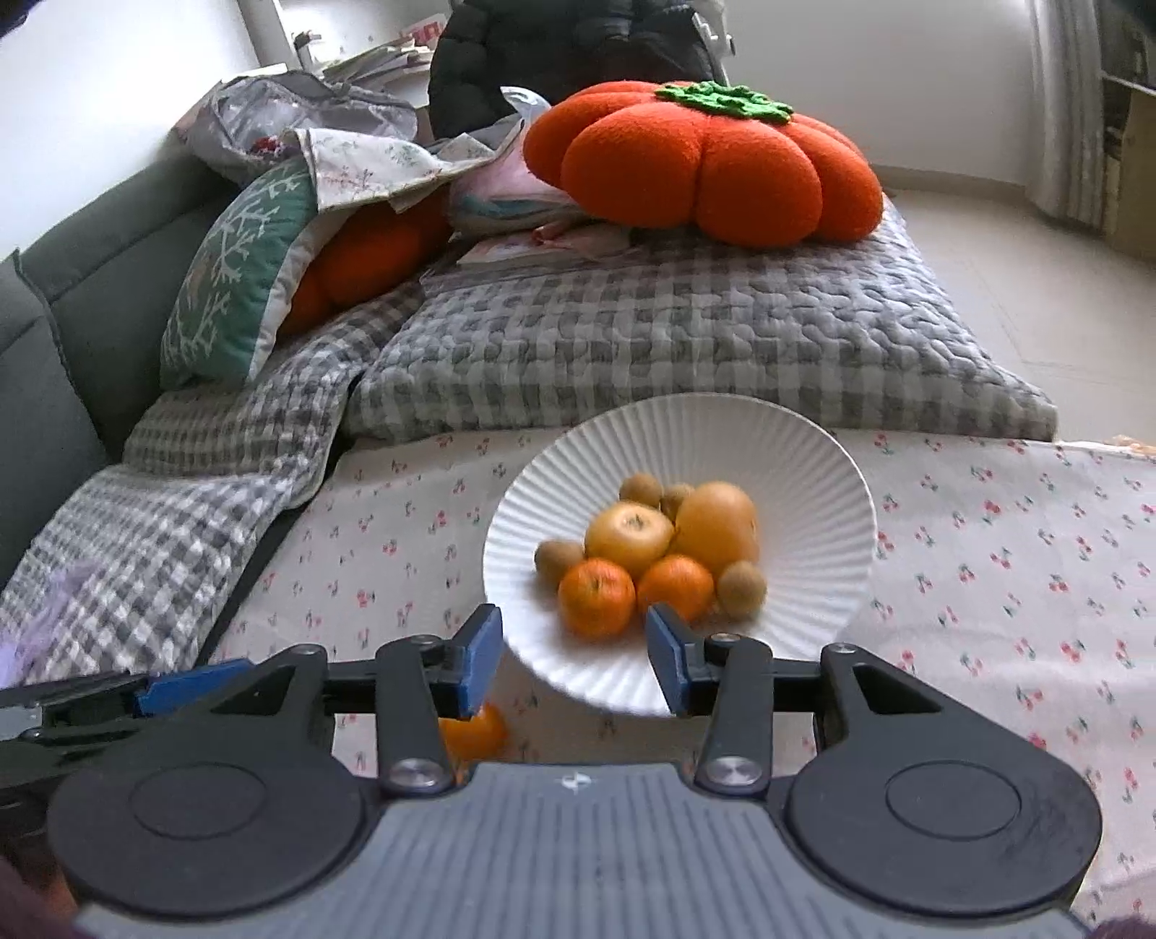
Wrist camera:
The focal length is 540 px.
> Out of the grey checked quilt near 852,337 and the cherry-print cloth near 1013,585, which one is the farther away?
The farther one is the grey checked quilt.
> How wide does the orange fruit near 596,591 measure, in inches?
Something like 1.5 inches.
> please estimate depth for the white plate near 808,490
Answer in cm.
About 28.1 centimetres from the camera.
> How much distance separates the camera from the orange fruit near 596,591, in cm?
Roughly 24.8 centimetres from the viewpoint.
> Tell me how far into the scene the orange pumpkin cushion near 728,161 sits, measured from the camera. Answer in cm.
That's 36.3 centimetres.
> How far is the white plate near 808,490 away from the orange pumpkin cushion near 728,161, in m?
Around 0.279 metres.
